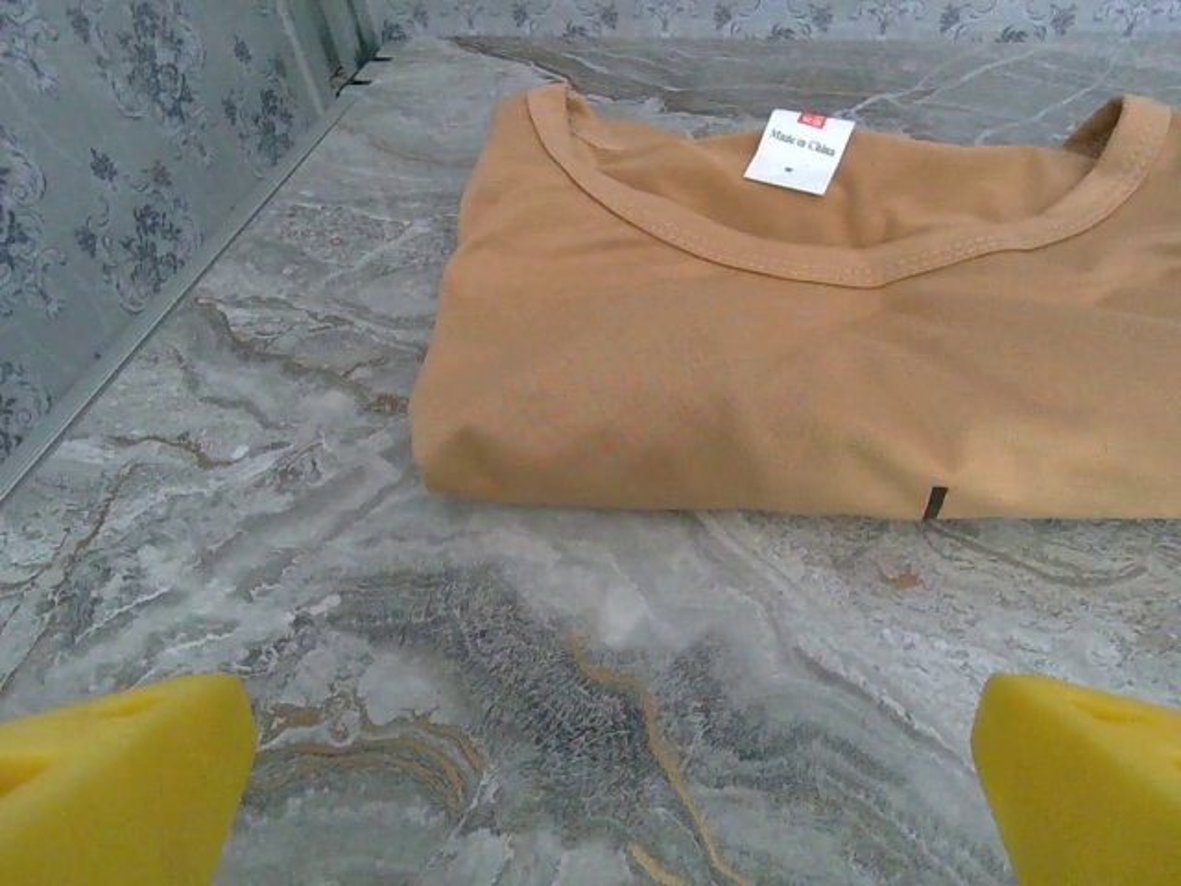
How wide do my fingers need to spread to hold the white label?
2.5 cm.
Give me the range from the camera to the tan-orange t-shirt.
17.2 cm.
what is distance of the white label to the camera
22.2 cm.
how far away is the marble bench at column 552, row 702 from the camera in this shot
15.7 cm.
